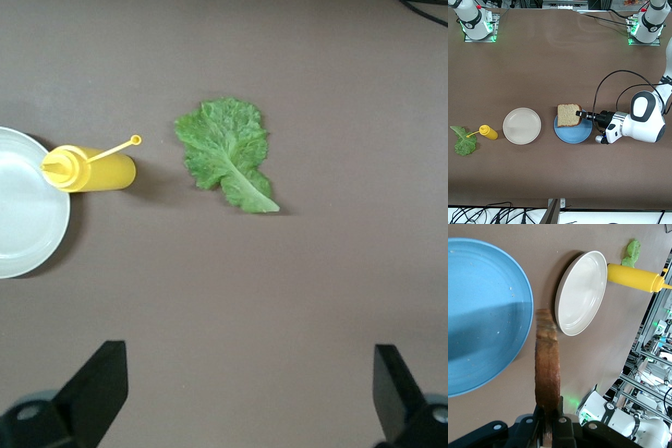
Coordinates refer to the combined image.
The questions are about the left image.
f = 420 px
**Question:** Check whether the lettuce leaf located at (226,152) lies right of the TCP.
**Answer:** No.

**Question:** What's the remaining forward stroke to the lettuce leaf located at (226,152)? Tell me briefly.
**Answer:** Approx. 389 millimetres.

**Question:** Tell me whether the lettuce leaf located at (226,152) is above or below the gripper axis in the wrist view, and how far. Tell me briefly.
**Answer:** Just 75 millimetres up.

